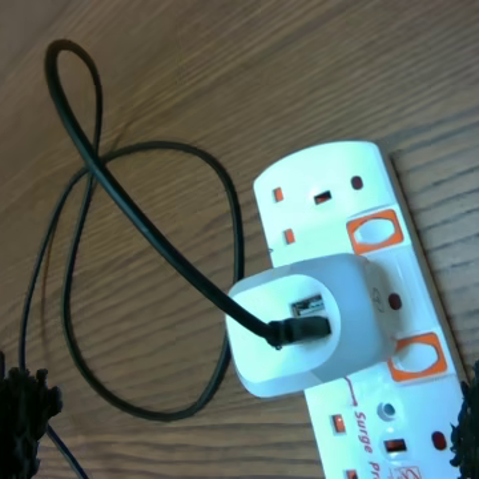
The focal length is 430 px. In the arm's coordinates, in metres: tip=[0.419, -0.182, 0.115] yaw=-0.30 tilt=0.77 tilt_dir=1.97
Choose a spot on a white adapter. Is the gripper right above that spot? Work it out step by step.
White adapter: at (330, 286)
Going straight down, the gripper lands at: (362, 359)
Error right in the picture ≈ -0.010 m
Error up in the picture ≈ 0.026 m
Picture right, in the arm's axes = (cos(yaw), sin(yaw)) = (cos(-0.30), sin(-0.30)) = (0.955, -0.296)
Picture up, in the arm's axes = (-sin(yaw), cos(yaw)) = (0.296, 0.955)
Move = error right * picture right + error up * picture up = -0.010 * (0.955, -0.296) + 0.026 * (0.296, 0.955) = (-0.002, 0.028) m
New position = tip + move = (0.419, -0.182) + (-0.002, 0.028) = (0.417, -0.154) m
Distance to move = sqrt((-0.002)^2 + 0.028^2) = 0.028 m
Lined up (within 0.02 m)? 0.028 >= 0.02, so no
